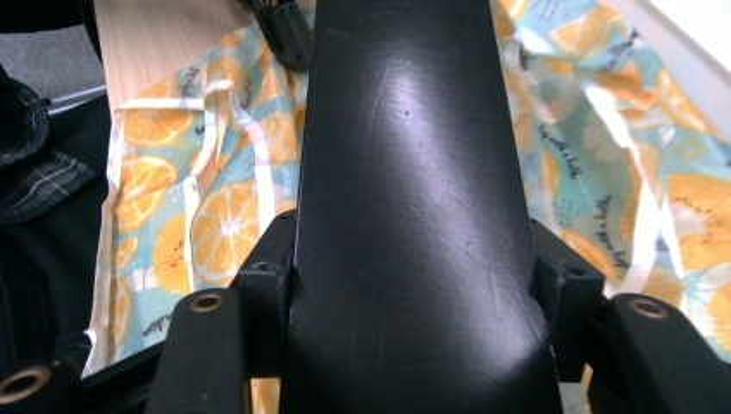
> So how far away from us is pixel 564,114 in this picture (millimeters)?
Somewhere near 204 mm.
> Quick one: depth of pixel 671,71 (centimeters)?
Maybe 22.3 cm.
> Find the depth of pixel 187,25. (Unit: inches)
10.9 in or so.
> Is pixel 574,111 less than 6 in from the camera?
no
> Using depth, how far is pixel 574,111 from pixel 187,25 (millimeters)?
That's roughly 270 mm.
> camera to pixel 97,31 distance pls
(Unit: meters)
Depth: 0.293 m.
